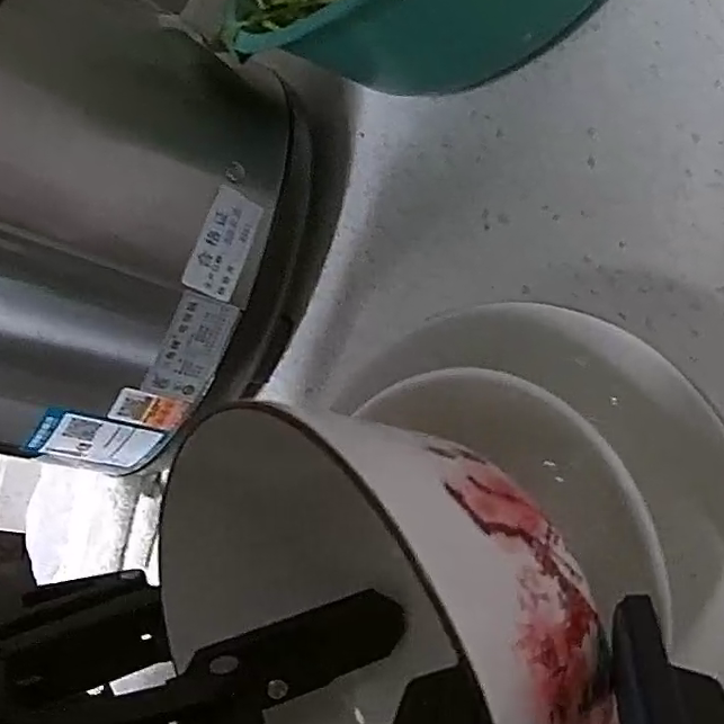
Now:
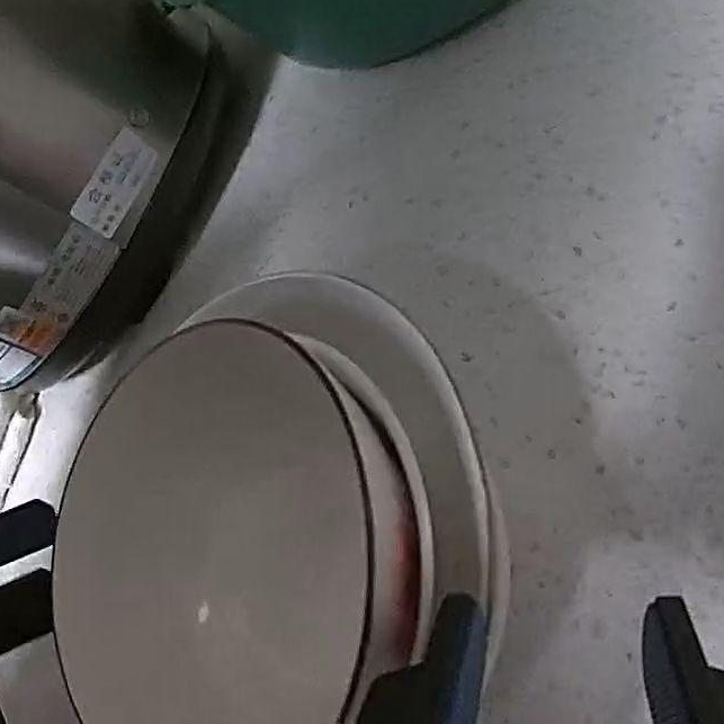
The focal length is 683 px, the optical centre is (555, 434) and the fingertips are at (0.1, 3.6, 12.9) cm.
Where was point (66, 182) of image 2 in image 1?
[171, 252]
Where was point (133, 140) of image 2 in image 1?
[234, 197]
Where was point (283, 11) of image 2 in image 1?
[362, 45]
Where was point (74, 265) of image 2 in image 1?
[194, 334]
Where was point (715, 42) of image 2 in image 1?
out of view
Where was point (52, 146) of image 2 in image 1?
[146, 218]
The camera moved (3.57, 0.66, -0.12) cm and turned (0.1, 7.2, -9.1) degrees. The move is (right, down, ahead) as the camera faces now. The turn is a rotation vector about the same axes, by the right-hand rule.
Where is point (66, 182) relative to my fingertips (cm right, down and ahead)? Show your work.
In image 1: (171, 252)
Lens distortion: too large to triangulate
Depth by eye ≈ 21.5 cm
Right of the camera ≈ -20.3 cm
Down from the camera ≈ -10.4 cm
From the fingertips = (right, down, depth) − fingertips = (-20.3, -10.4, 21.5) − (0.1, 3.6, 12.9) = (-20.4, -14.0, 8.6) cm
If I closed now, would that point be between the fingertips? no
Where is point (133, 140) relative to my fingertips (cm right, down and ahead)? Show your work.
In image 1: (234, 197)
Lens distortion: too large to triangulate
Depth by eye ≈ 23.4 cm
Right of the camera ≈ -18.3 cm
Down from the camera ≈ -12.8 cm
From the fingertips = (right, down, depth) − fingertips = (-18.3, -12.8, 23.4) − (0.1, 3.6, 12.9) = (-18.4, -16.4, 10.5) cm
If I closed now, would that point be between the fingertips? no
